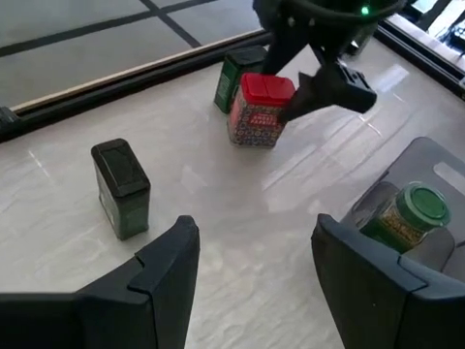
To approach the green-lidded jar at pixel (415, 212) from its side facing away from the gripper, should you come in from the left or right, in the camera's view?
right
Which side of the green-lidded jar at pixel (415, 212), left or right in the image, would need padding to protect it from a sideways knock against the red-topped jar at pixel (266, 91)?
left
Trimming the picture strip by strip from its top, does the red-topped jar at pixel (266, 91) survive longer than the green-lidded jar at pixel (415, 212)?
no
